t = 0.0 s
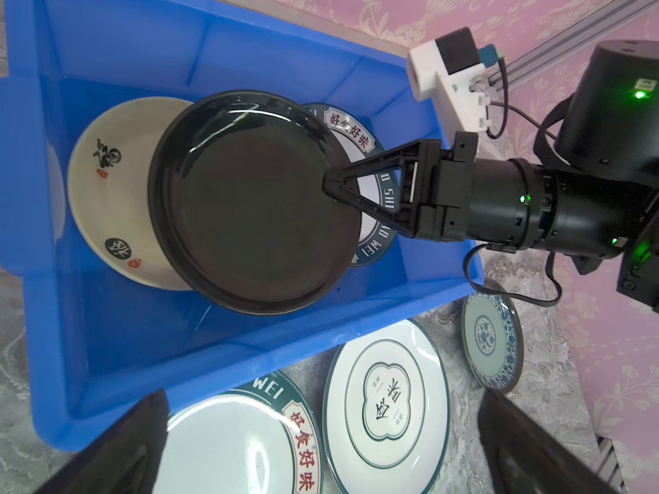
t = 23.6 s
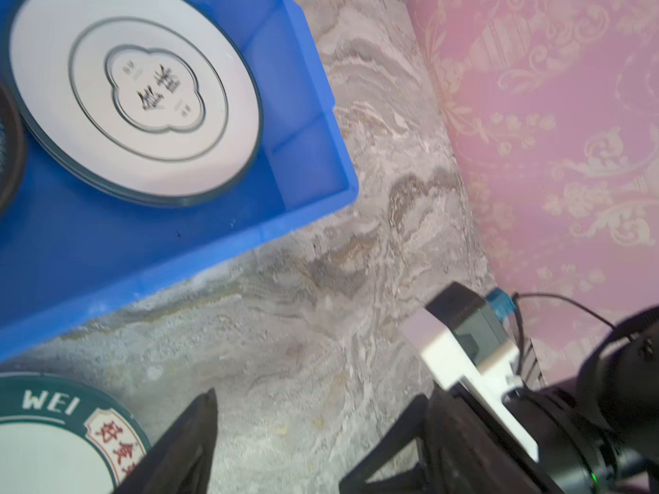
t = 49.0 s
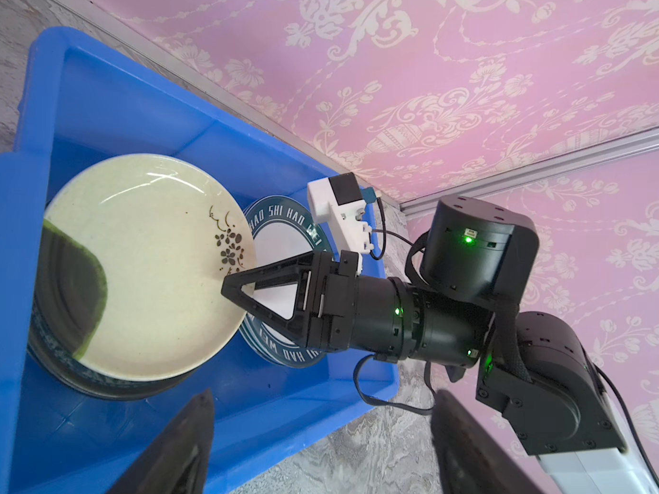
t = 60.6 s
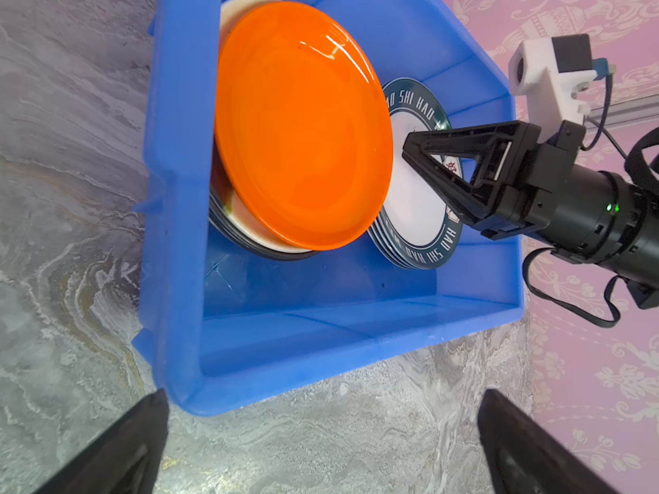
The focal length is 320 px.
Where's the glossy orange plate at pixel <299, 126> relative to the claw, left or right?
Left
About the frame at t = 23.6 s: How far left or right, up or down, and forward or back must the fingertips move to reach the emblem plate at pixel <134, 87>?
Left 14.5 centimeters / up 6.5 centimeters / forward 21.1 centimeters
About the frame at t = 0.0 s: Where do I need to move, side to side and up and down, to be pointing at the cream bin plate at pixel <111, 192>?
Left 15.4 centimeters / up 0.1 centimeters
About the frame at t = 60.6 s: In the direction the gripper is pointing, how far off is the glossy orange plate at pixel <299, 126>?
About 16.0 centimeters
